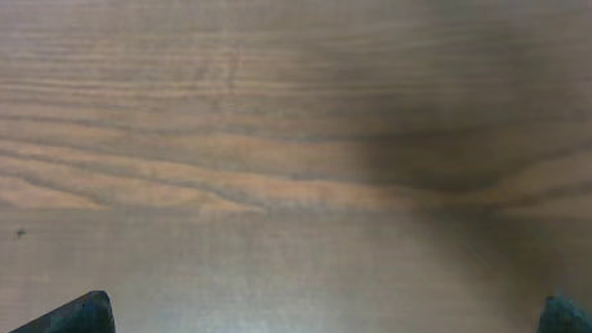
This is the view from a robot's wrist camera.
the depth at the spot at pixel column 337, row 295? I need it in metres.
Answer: 0.252 m from the camera.
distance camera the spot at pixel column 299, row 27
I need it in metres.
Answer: About 0.303 m.
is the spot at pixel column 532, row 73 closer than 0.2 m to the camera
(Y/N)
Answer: N
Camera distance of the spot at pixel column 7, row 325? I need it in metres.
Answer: Looks like 0.275 m.
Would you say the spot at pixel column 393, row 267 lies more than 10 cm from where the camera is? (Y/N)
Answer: Y
